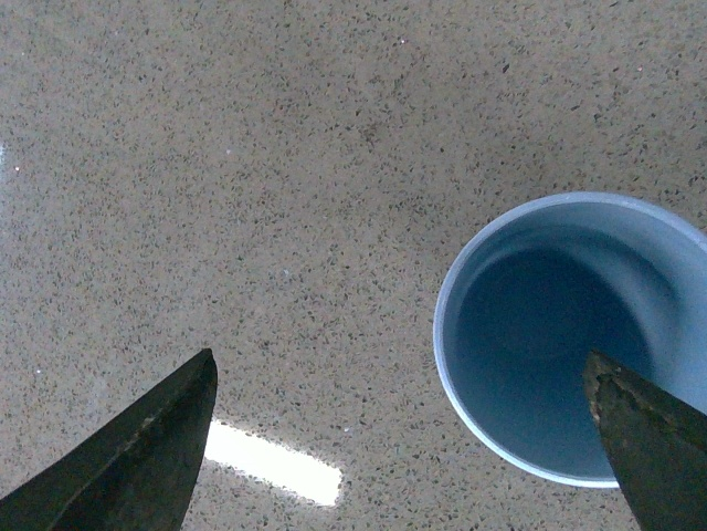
**Question:** How far must the end effector move forward until its tips are level with the blue cup at pixel 576,273?
**Answer:** 0.097 metres

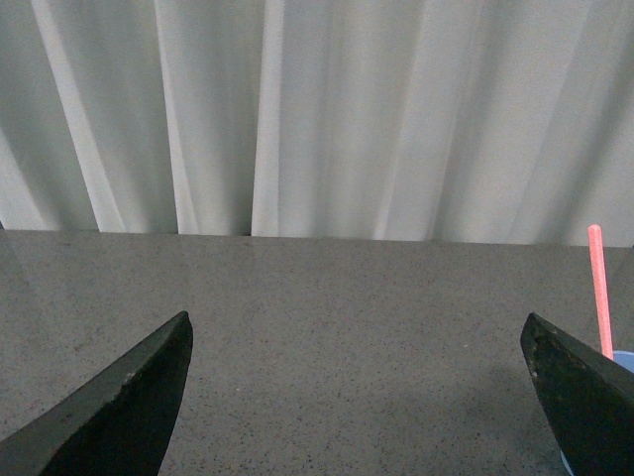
**Question:** How far must the end effector move forward until its tips are level with the blue cup at pixel 628,357?
**Answer:** 0.157 metres

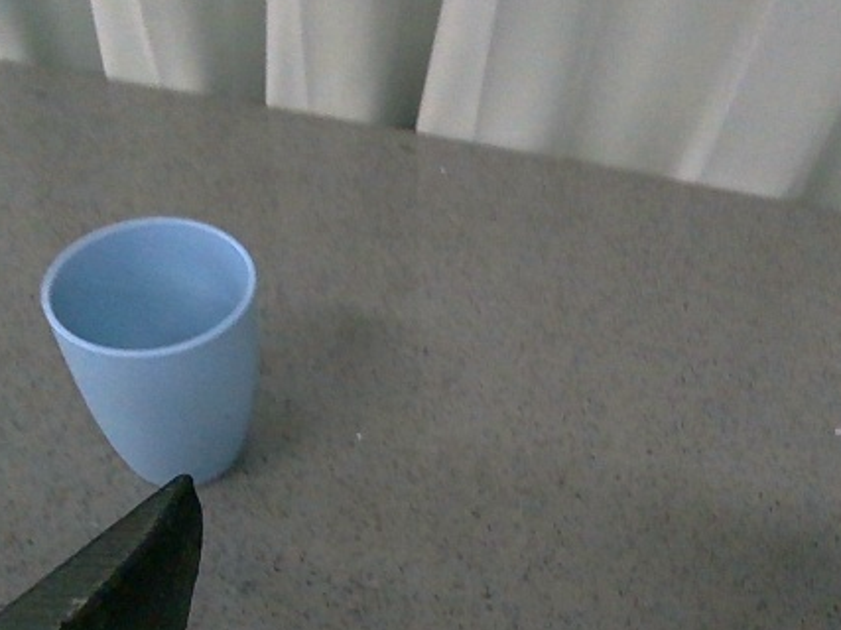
**Question:** How far must the end effector move forward until its tips are level with the blue cup at pixel 148,298?
**Answer:** 0.222 metres

